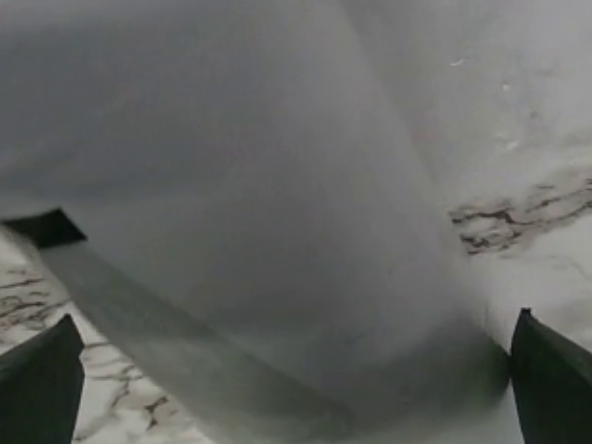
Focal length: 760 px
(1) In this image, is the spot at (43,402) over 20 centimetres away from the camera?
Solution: Nope
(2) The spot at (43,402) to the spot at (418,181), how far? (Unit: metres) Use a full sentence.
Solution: Measured point to point, the spot at (43,402) and the spot at (418,181) are 0.085 metres apart.
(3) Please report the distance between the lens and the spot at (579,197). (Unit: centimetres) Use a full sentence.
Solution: The z-distance from the camera to the spot at (579,197) is 18.2 centimetres.
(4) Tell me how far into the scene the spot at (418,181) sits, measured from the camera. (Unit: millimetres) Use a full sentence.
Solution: The depth of the spot at (418,181) is 159 millimetres.
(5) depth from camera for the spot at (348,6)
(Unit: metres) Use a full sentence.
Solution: The spot at (348,6) lies at roughly 0.149 metres from the camera.
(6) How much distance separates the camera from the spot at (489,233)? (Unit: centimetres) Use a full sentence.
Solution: Seen from the camera, the spot at (489,233) lies at a depth of 18.7 centimetres.
